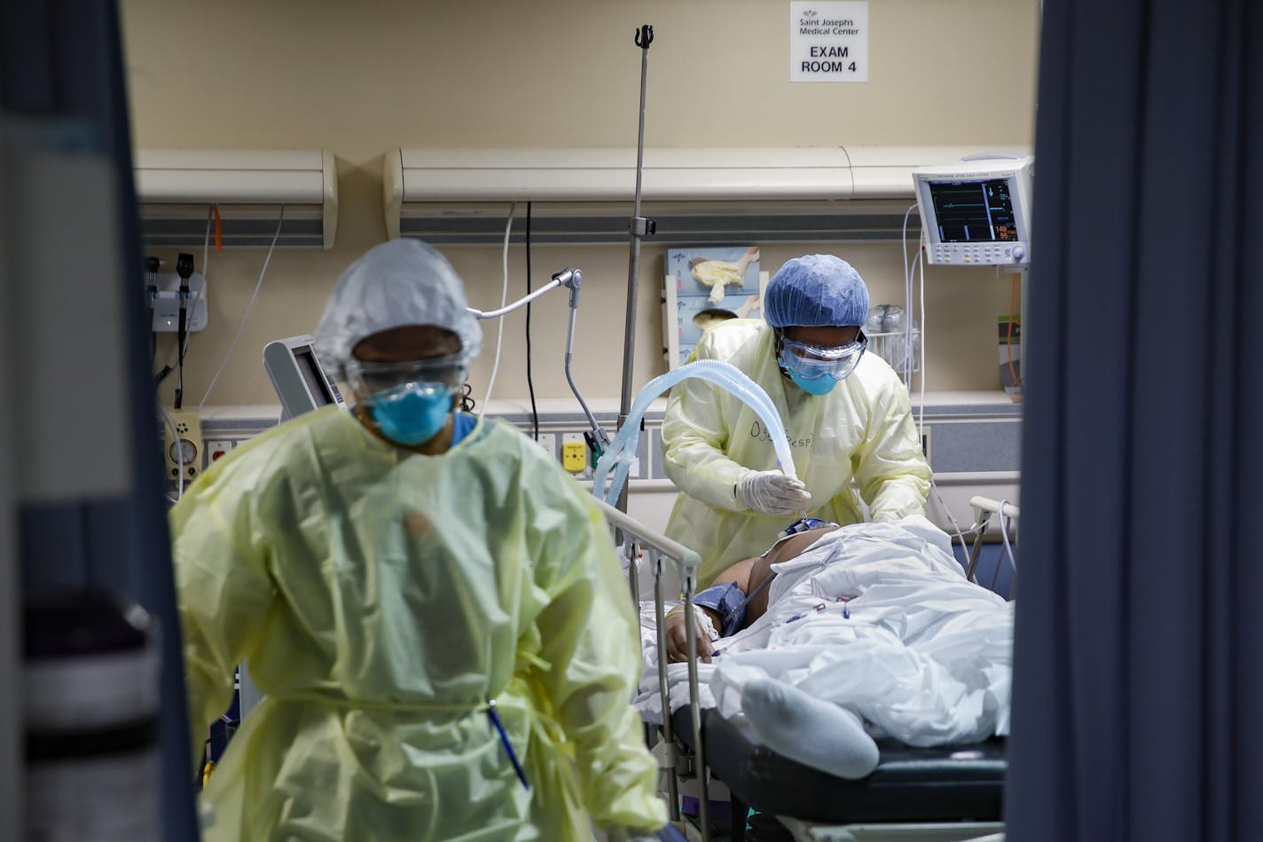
The span of the computer monitor @ [976, 211] from edge to edge is 0.27 meters.
Seen from the camera, the computer monitor @ [976, 211] lies at a depth of 4.73 meters.
